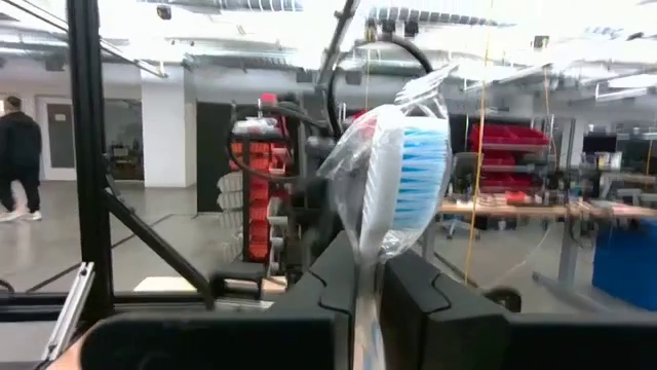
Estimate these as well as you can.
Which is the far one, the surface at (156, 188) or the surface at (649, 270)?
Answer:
The surface at (156, 188).
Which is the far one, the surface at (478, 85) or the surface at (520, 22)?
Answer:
The surface at (478, 85).
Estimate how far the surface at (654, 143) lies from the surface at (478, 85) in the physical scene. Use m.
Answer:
2.53 m.
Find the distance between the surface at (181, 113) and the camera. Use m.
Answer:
5.19 m.
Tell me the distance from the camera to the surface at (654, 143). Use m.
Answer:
4.67 m.
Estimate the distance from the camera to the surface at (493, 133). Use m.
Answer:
4.99 m.
